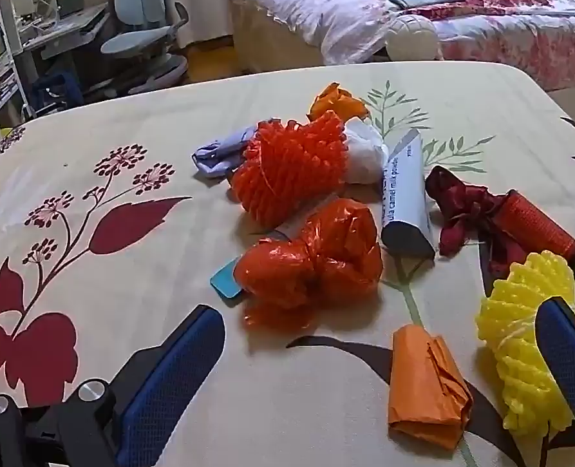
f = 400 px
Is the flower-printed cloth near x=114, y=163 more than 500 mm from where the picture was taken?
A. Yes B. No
B
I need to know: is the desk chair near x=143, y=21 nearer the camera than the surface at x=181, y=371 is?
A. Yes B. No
B
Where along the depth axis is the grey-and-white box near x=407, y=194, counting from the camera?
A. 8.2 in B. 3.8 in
A
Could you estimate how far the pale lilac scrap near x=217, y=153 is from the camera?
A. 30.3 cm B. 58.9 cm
A
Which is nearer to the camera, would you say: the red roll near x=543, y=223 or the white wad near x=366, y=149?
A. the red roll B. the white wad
A
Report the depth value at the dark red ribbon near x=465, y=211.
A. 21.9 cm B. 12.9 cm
A
